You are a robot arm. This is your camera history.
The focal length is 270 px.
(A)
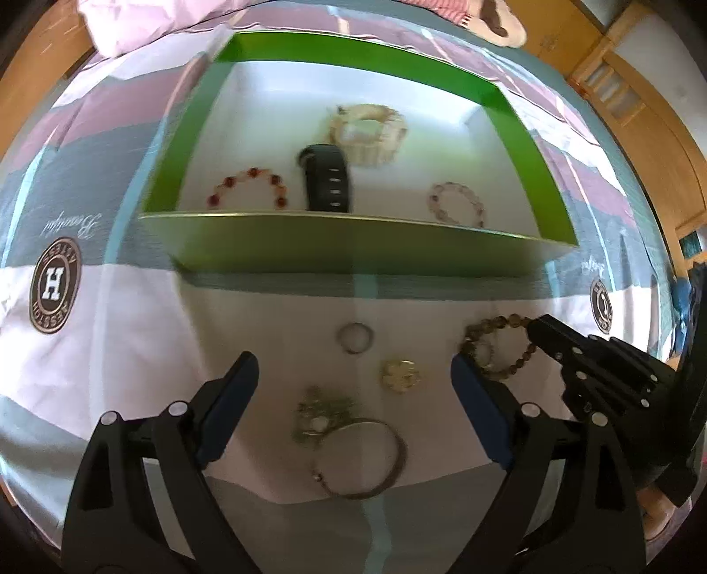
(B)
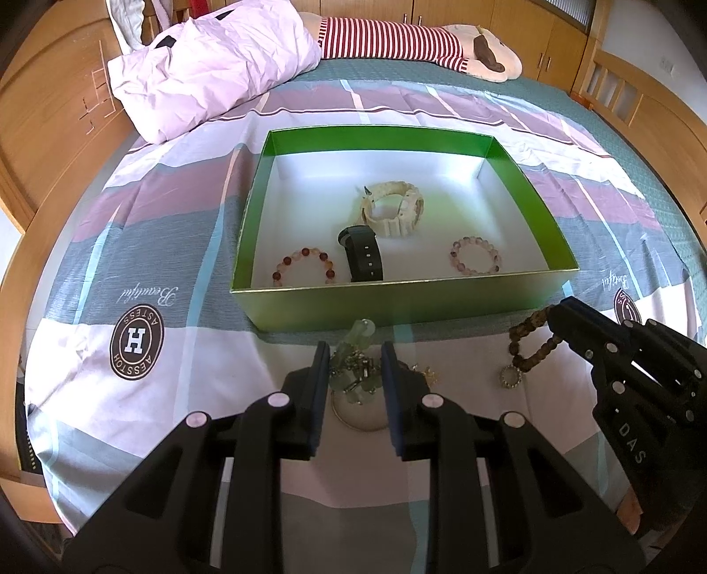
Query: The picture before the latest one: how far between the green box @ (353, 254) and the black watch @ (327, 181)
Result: 43 mm.
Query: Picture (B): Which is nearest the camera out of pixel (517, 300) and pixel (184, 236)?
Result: Pixel (517, 300).
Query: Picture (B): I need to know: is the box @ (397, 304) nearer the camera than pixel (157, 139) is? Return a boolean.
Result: True
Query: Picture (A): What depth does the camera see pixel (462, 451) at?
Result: 159 mm.
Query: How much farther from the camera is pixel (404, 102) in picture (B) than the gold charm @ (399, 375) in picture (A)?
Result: 305 mm.
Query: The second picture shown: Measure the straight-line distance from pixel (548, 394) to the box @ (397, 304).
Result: 175 mm.
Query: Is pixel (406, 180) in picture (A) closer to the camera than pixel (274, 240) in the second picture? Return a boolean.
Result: True
